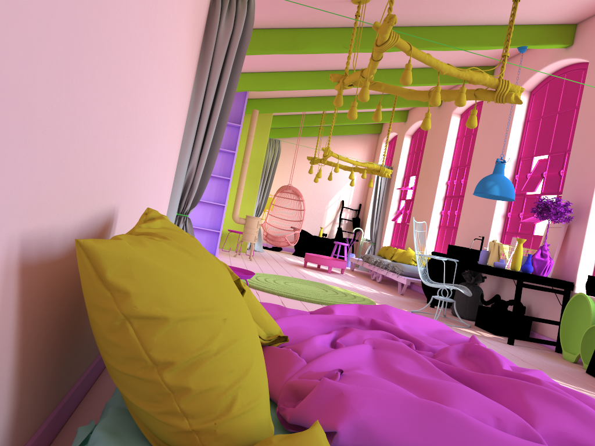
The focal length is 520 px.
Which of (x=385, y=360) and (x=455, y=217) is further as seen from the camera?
(x=455, y=217)

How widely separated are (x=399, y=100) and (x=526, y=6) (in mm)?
4670

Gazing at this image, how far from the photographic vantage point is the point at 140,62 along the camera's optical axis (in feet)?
6.69

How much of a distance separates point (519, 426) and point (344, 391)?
2.14ft

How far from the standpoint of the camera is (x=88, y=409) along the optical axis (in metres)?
2.03

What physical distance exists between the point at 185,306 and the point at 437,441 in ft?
2.86

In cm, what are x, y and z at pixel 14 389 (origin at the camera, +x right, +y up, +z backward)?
(-71, -40, -129)

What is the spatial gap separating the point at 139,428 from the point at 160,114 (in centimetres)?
183

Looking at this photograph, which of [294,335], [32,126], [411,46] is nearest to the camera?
[32,126]

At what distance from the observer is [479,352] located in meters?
2.32

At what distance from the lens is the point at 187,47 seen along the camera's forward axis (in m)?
3.43

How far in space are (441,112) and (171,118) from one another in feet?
27.6

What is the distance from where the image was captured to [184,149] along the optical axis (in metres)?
4.30

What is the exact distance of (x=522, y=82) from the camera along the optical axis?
25.6 feet

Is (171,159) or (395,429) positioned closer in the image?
(395,429)

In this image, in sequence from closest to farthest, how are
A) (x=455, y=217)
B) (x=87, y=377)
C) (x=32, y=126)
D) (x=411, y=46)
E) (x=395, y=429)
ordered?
(x=32, y=126), (x=395, y=429), (x=87, y=377), (x=411, y=46), (x=455, y=217)

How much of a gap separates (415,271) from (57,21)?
8.47 meters

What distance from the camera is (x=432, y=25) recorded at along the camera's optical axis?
6.43m

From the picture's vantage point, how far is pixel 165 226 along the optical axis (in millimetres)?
1787

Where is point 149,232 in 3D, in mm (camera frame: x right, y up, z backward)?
(-440, -11, -1533)

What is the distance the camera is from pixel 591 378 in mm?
4692

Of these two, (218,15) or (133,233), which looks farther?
(218,15)

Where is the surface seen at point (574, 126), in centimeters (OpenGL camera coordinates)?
(362, 133, -672)
